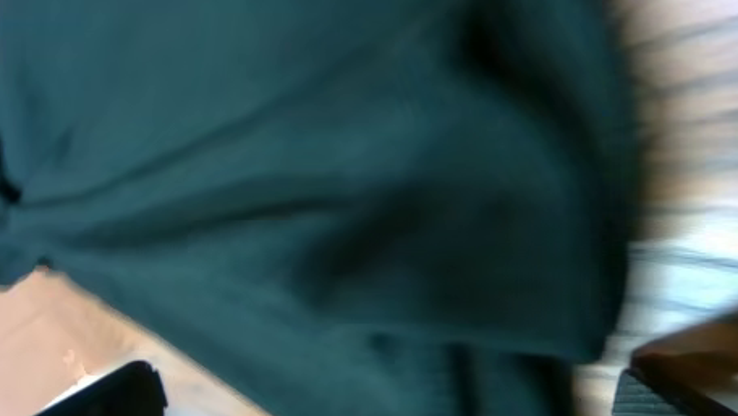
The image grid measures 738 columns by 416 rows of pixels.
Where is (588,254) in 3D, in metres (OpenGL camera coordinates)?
(0.036, -0.008, -0.084)

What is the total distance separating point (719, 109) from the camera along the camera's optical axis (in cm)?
6.1

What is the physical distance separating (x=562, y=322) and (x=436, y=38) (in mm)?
55

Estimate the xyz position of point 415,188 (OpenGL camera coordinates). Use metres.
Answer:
(0.009, 0.004, -0.103)

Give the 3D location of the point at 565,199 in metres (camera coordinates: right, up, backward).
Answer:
(0.031, 0.001, -0.082)

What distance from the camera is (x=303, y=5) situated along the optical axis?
0.338ft

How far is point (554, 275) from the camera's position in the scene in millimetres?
91

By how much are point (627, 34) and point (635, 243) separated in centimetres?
3.1

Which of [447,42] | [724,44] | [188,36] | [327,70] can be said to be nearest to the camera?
[724,44]

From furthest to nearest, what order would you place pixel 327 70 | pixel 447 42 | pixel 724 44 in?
pixel 327 70
pixel 447 42
pixel 724 44

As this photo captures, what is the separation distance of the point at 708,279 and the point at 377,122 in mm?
61

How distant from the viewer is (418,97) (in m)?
0.092

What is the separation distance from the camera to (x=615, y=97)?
0.070m

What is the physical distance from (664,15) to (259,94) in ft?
0.299

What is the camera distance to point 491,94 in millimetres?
82

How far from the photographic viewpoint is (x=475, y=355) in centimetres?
11.7

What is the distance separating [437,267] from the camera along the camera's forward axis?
0.357 feet

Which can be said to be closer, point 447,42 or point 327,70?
point 447,42

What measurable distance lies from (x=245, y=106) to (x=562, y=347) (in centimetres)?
9.3

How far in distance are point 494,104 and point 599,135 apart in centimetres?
1.7

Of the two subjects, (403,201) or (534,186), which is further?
(403,201)

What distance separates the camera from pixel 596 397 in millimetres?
100

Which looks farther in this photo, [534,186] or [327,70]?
[327,70]
